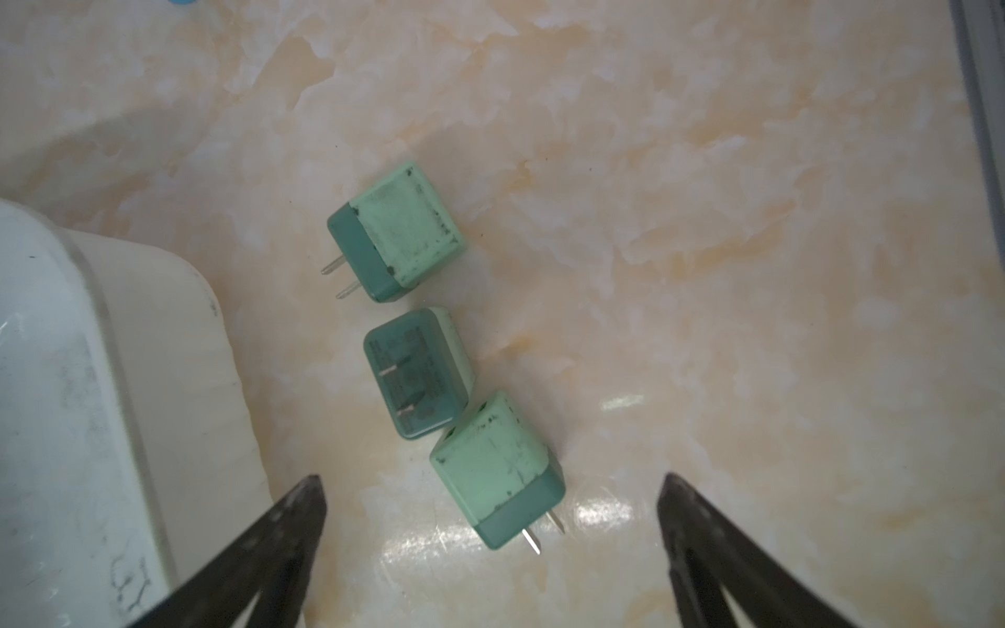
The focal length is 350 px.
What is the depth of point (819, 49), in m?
0.15
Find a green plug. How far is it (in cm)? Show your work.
Location: (420, 365)
Edge pixels: (400, 316), (445, 426)
Size in pixels = √((445 - 400)² + (426 - 316)²) = 119 px
True size ≈ 4.2 cm
Distance from the camera = focal length × true size / size in pixels = 350 × 4.2 / 119 = 12.4 cm
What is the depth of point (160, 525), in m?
0.12
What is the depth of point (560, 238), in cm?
16.5
